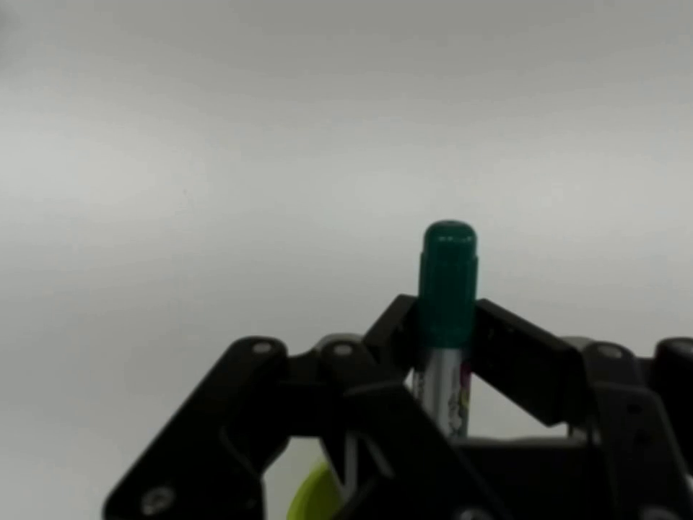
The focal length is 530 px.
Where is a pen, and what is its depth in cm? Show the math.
Pixel: (447, 257)
Endpoints: (418, 326), (472, 329)
Span in pixels = √((472 - 418)² + (329 - 326)²) = 54 px
Actual span ≈ 1.5 cm
Depth = focal length · actual span / span in pixels = 530 · 1.5 / 54 = 14.7 cm
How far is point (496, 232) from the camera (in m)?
0.30
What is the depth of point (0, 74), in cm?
34.5
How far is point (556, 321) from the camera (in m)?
0.30
